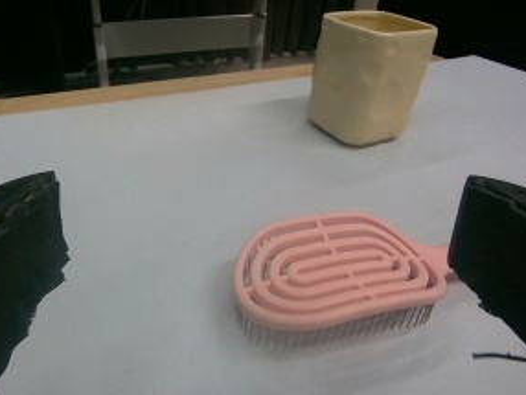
**Which way, right or left, should the robot turn its wrist to bring the cup to the middle of the picture?**
Right.

**Laying a cloth over one half of the frame, right or left, which half leaves the cup covered?**
Right.

**Is the claim 'the cup is nearer the camera than the hairbrush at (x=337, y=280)' false?**
Yes.

**In a depth map coloured red for near and blue for far, would the cup be bluer than the hairbrush?**
Yes.

